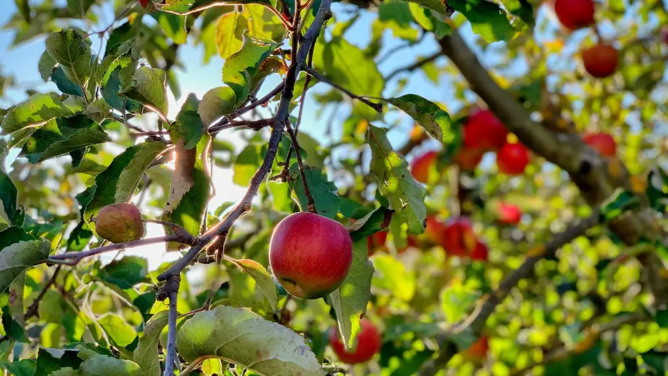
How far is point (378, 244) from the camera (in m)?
1.82
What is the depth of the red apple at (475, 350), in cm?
250.0
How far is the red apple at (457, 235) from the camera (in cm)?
279.1
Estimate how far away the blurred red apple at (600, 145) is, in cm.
275.4
